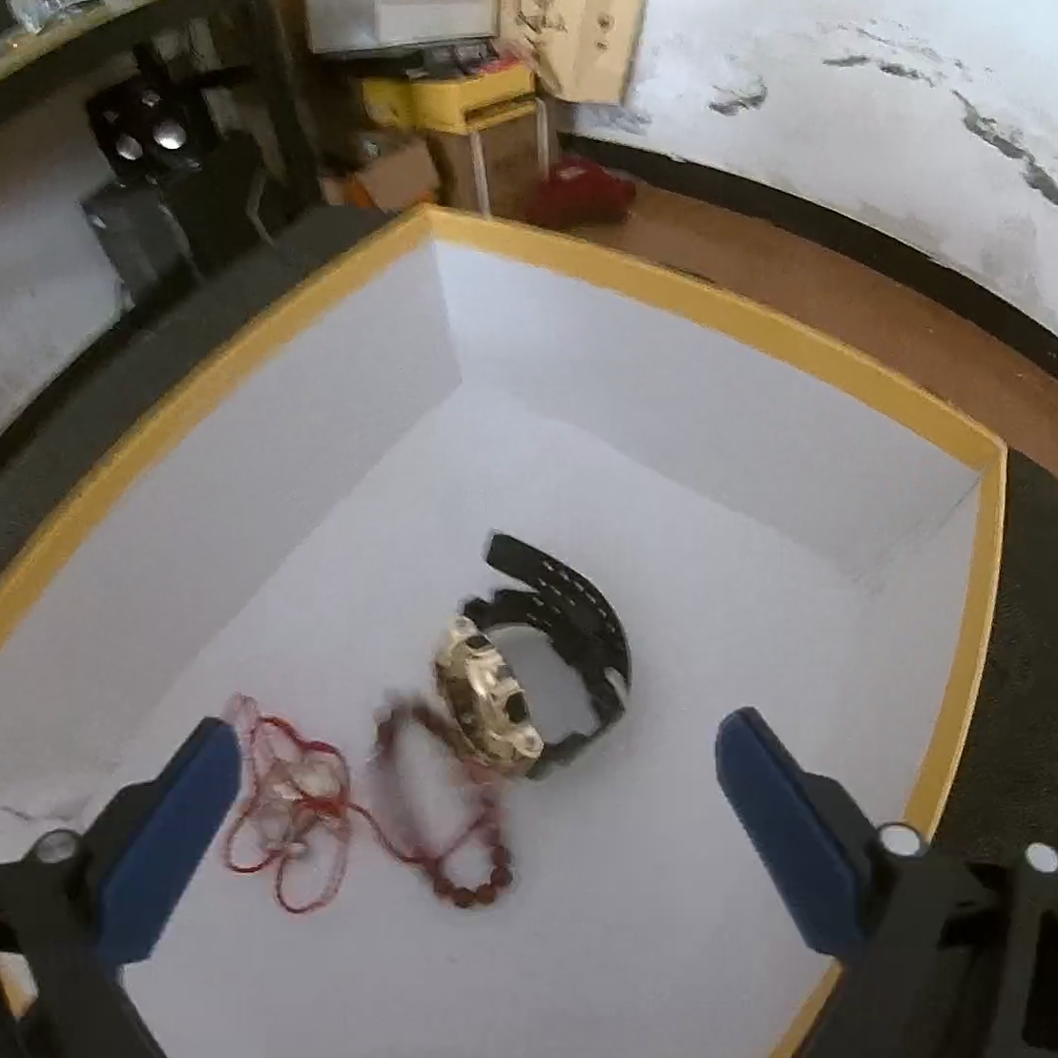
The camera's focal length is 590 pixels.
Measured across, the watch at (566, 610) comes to 67 millimetres.
